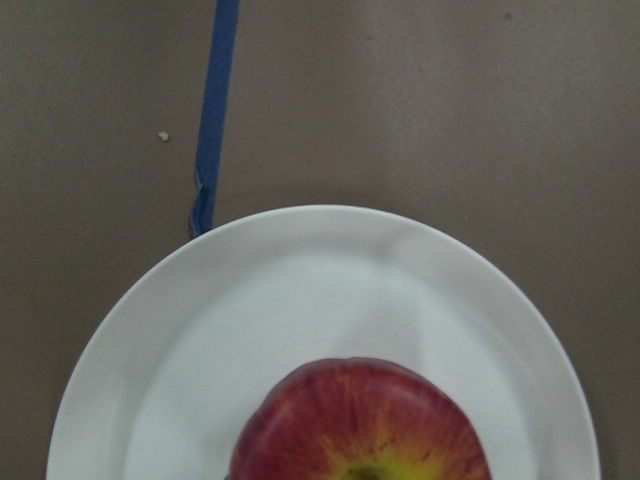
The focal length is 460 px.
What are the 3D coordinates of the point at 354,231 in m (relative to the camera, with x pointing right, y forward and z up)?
(0.014, 0.190, 0.004)

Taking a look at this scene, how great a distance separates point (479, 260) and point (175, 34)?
174mm

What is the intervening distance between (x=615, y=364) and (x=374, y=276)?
0.112 metres

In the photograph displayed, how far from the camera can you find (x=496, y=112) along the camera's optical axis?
219 millimetres

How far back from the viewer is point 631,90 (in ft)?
0.728

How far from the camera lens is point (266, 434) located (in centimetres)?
15.2

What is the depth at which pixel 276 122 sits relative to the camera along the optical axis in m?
0.216

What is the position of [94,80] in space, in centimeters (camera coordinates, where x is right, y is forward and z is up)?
(-10.6, 21.8, 7.6)

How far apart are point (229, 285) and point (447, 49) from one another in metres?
0.152

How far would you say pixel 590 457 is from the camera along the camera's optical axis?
0.177 meters

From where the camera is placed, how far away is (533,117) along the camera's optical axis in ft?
0.718

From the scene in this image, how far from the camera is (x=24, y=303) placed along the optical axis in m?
0.202

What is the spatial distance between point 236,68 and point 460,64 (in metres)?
0.107

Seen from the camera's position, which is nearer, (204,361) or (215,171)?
(204,361)

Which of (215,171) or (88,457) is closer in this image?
(88,457)

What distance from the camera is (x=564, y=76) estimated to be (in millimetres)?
223

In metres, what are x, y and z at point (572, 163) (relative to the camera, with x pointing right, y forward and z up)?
(0.117, 0.215, 0.036)

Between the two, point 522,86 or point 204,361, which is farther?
point 522,86

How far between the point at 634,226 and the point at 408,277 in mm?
110

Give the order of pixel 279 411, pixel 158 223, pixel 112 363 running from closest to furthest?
pixel 279 411, pixel 112 363, pixel 158 223

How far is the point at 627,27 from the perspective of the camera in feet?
0.746

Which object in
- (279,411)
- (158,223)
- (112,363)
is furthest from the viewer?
(158,223)

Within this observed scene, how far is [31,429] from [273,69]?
0.190m
